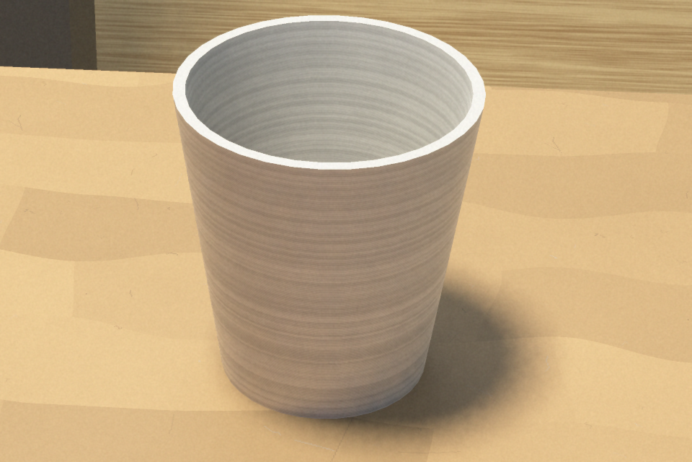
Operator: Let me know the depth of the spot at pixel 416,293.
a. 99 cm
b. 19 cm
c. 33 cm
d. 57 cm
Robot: d.
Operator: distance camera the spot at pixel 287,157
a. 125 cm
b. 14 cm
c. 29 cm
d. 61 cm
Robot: d.
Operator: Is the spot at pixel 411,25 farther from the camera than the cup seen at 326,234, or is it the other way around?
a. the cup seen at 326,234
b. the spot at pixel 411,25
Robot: b.
